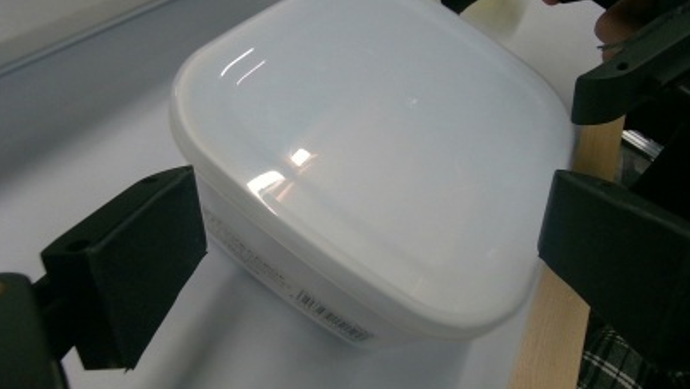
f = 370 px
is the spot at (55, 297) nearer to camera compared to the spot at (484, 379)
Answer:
yes
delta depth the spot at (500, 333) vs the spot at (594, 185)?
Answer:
8.4 centimetres
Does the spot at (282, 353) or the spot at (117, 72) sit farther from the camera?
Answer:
the spot at (117, 72)
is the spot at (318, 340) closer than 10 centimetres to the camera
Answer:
no
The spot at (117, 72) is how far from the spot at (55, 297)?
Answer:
14.2 centimetres
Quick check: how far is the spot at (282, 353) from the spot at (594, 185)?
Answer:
11.0 centimetres
